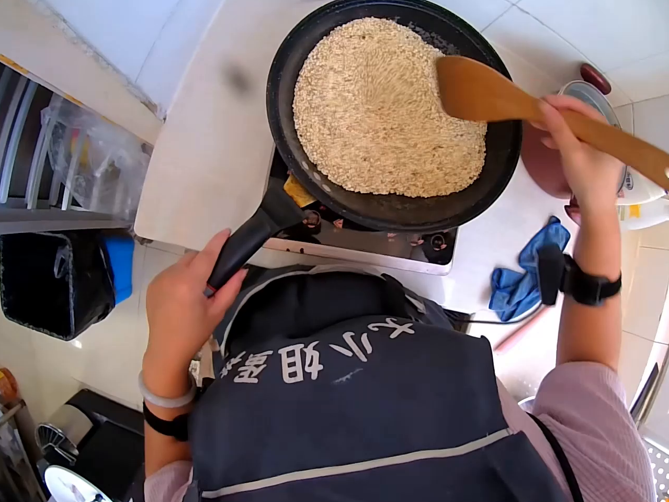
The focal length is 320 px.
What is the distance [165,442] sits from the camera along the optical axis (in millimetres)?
276

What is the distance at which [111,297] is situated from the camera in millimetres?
1013

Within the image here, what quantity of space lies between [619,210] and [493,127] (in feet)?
1.506

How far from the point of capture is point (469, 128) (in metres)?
0.409

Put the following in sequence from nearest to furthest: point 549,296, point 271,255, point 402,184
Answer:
point 549,296, point 402,184, point 271,255

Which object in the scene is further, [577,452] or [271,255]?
[271,255]

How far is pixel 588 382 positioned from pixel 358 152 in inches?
14.98

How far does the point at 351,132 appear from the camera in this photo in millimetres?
407

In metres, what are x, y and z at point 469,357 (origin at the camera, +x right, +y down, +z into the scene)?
(0.100, 0.080, 0.217)

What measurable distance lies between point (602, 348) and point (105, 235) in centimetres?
133.6

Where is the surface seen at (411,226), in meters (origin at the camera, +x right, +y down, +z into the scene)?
(0.089, -0.029, 0.366)

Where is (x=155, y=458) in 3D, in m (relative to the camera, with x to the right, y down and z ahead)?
(-0.219, 0.236, 0.278)

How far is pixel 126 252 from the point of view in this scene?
1.156 metres

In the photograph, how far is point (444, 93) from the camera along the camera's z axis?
371 millimetres

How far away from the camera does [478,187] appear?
0.391m

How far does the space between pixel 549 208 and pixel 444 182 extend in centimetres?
34.2

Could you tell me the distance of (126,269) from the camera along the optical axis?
3.884ft

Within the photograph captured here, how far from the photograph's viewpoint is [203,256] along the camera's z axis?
0.934 feet

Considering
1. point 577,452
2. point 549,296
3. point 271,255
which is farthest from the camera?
point 271,255

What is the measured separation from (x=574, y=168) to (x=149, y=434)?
1.691 ft

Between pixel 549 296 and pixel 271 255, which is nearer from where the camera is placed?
pixel 549 296

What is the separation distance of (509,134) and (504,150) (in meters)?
0.026
